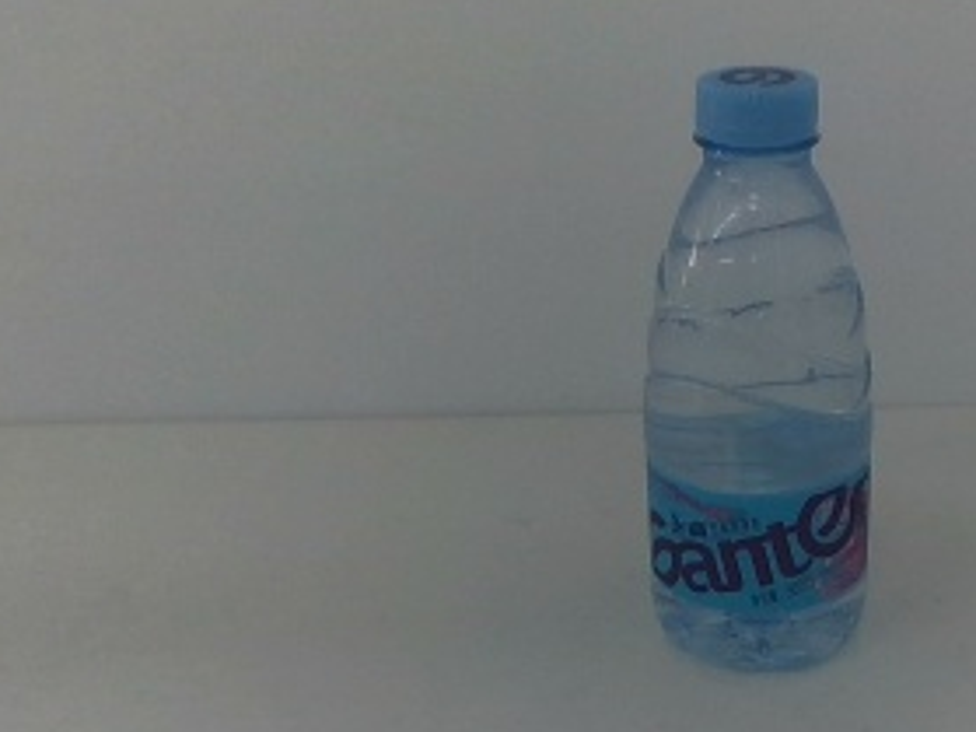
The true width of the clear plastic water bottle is 6.0 centimetres.
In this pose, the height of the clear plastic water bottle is 16.2 centimetres.
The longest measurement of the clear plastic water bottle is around 16.4 centimetres.
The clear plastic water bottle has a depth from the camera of 41.9 centimetres.
